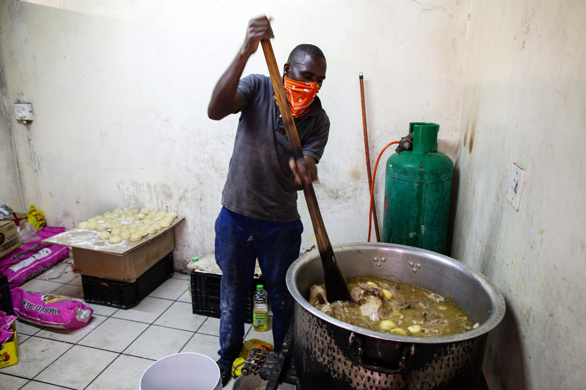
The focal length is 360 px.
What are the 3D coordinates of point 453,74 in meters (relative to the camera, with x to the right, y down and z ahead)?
(1.09, -0.82, 2.46)

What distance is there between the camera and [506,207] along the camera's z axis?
136 centimetres

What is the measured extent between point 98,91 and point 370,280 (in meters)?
2.92

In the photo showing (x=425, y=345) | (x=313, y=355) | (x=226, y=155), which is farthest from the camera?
(x=226, y=155)

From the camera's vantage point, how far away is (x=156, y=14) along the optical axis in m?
2.90

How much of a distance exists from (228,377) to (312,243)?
1227mm

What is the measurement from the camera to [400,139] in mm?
2549

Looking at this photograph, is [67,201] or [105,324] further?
[67,201]

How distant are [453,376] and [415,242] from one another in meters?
1.31

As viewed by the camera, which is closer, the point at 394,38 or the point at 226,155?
the point at 394,38

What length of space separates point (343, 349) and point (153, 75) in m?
2.79

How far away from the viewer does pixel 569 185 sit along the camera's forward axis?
915mm

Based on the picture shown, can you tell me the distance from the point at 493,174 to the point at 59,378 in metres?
2.61

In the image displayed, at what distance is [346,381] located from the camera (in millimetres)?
1094

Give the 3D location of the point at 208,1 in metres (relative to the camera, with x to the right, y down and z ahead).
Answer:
(-0.64, -1.48, 2.77)

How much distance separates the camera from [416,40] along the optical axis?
2.47 meters

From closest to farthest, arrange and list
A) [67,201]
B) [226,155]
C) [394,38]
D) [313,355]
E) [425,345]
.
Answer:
[425,345]
[313,355]
[394,38]
[226,155]
[67,201]

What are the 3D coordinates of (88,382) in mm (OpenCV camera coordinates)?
(-1199, 1104, 2135)

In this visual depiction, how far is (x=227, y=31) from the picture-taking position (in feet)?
9.15

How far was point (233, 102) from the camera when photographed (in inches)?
65.1

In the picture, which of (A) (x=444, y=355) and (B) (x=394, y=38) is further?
(B) (x=394, y=38)

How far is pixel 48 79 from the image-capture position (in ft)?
11.0

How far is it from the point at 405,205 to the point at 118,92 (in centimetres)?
259
